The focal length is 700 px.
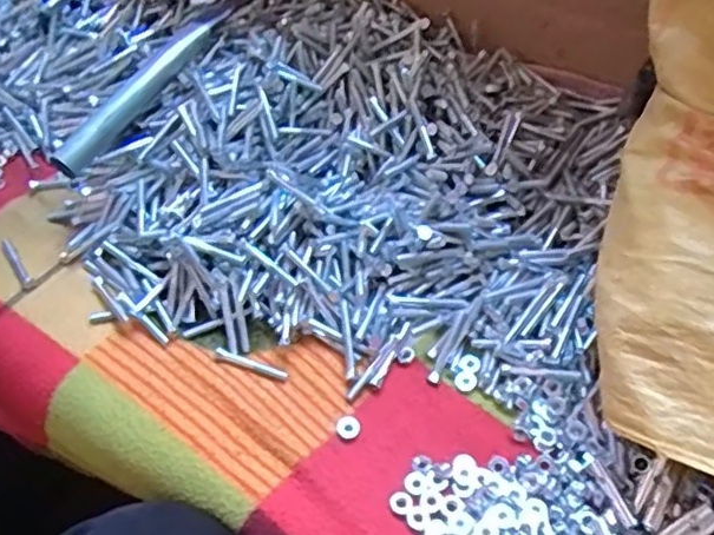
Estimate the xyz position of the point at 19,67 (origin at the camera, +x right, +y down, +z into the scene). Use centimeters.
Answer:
(-33.4, -19.8, 70.3)

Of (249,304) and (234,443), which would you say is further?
(249,304)

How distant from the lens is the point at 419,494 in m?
0.447

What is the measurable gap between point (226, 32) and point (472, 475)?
0.464 meters

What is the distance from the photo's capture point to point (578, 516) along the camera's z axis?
1.413 ft

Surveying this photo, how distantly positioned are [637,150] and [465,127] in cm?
16.1

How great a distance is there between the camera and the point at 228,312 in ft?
1.746

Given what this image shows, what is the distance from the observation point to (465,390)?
0.495m

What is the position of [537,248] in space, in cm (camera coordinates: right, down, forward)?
(14.0, -1.5, 53.7)

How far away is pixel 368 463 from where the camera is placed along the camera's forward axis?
465mm

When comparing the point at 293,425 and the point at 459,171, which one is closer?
the point at 293,425

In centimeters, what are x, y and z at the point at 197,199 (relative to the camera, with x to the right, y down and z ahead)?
(-12.4, -5.3, 54.9)

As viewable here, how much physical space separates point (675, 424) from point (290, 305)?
0.271 meters

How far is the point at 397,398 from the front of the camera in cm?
49.7

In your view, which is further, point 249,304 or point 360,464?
point 249,304

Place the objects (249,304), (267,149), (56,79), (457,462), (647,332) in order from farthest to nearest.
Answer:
(56,79) → (267,149) → (249,304) → (457,462) → (647,332)

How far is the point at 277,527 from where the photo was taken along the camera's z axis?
429mm

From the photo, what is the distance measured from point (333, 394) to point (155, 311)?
15.7 cm

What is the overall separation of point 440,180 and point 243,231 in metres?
0.159

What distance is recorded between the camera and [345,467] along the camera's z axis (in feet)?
1.506

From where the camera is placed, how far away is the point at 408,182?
0.571 metres

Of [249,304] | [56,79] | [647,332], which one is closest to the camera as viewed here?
[647,332]

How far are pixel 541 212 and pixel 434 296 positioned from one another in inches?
4.47
